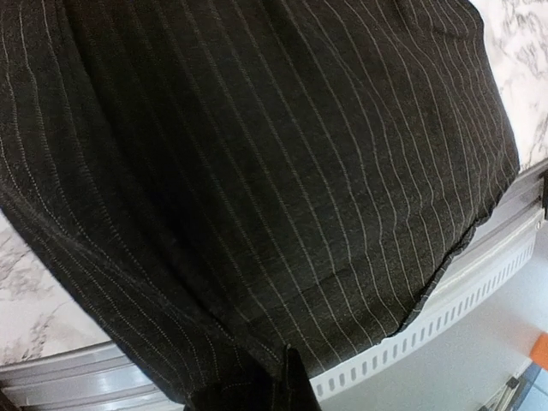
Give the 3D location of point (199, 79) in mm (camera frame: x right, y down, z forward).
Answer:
(-36, -59, 117)

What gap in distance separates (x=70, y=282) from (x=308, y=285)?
12.8 centimetres

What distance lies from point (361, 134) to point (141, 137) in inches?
4.30

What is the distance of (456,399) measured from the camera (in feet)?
1.054

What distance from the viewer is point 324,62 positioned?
13.0 cm

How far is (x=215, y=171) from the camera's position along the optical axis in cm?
12.9

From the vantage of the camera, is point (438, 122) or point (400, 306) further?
point (400, 306)

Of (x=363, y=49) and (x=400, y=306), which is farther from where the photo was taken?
(x=400, y=306)

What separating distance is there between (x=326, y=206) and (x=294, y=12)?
0.332 ft

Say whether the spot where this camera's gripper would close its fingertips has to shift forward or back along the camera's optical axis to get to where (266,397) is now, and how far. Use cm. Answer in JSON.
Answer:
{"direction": "back", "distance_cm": 3.0}

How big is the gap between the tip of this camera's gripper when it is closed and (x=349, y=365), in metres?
0.142

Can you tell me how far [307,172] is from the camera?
0.141 m

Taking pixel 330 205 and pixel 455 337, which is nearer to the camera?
pixel 330 205

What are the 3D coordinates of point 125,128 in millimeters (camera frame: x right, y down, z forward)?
(-70, -37, 115)

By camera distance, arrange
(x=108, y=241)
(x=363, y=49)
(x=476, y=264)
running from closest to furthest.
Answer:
(x=108, y=241) → (x=363, y=49) → (x=476, y=264)

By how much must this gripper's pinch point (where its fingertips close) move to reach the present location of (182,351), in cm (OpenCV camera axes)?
(-5.1, 1.9, 3.8)

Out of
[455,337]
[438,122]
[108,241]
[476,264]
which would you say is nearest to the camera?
[108,241]

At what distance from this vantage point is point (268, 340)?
0.157 m

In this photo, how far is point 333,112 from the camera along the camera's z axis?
0.451 feet

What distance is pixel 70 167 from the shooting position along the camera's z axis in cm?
10.1

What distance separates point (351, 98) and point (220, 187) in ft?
0.263

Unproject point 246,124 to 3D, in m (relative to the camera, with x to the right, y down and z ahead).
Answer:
(-0.015, -0.040, 0.127)

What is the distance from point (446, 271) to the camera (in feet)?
0.703

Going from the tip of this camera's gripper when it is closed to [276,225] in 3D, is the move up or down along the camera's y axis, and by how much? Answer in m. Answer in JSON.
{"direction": "up", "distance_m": 0.046}

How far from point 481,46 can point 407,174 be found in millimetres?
136

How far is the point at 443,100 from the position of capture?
0.513ft

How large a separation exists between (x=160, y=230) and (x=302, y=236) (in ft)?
0.231
